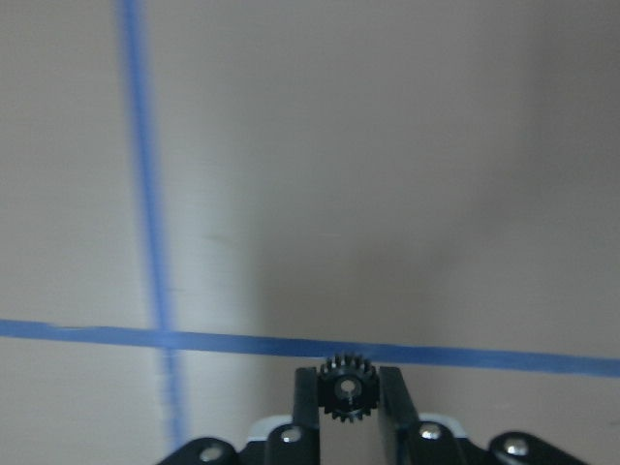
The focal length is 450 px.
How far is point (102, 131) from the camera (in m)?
0.21
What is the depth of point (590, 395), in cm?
20.6
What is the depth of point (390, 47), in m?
0.19
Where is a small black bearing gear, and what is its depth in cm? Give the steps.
Location: (347, 377)
Edges: (348, 354), (348, 419)
Apparent size = 419 - 354 = 65 px
Real size ≈ 2.1 cm
Depth = focal length * real size / apparent size = 450 * 2.1 / 65 = 14.5 cm
